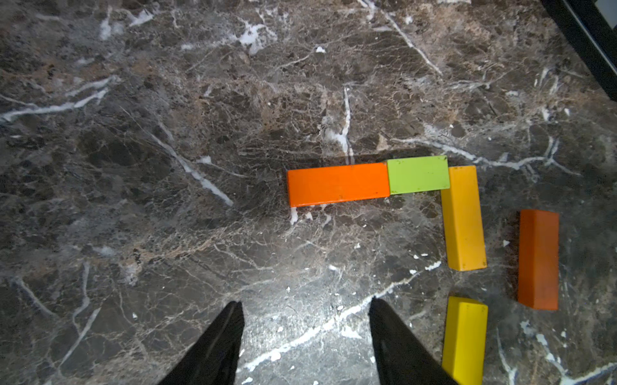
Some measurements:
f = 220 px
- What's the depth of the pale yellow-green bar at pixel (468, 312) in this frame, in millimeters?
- 195 millimeters.
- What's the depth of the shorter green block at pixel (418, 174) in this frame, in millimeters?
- 195 millimeters.
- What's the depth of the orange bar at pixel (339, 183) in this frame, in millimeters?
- 184 millimeters.
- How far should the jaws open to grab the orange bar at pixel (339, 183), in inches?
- 1.1 inches.
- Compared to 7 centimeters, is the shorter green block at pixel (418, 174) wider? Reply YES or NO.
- NO.
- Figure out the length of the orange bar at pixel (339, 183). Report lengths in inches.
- 3.5 inches.
